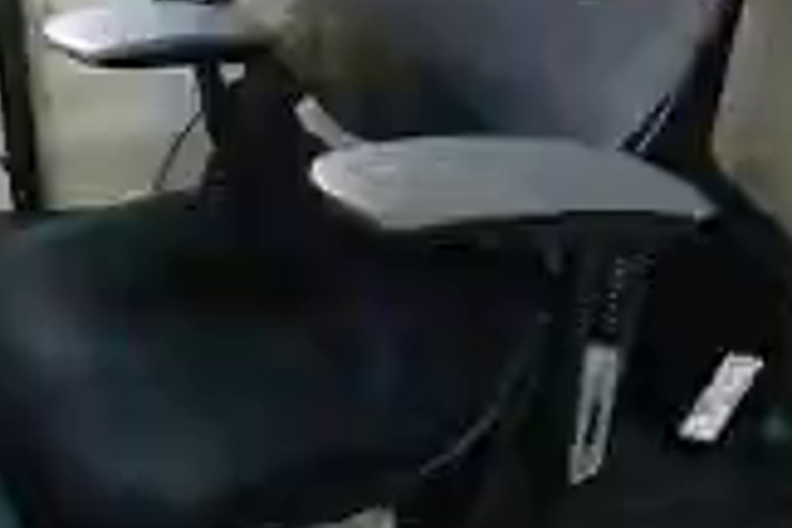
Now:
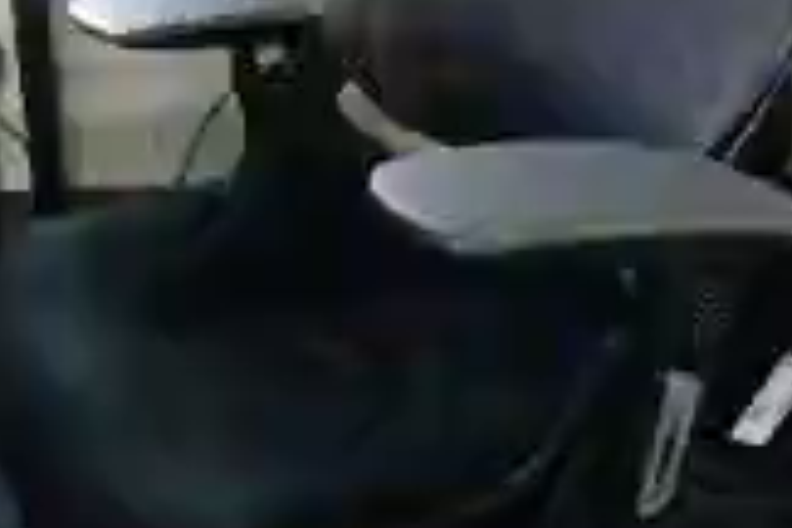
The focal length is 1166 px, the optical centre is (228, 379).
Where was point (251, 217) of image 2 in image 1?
[213, 220]
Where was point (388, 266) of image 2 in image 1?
[340, 259]
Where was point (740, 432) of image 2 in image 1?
[691, 427]
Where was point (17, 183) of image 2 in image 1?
out of view
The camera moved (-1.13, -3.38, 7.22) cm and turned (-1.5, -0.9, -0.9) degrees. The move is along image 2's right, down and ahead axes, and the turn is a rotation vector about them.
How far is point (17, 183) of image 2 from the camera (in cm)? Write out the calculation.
In image 1: out of view, so can't triangulate
Depth by eye ≈ 202.6 cm
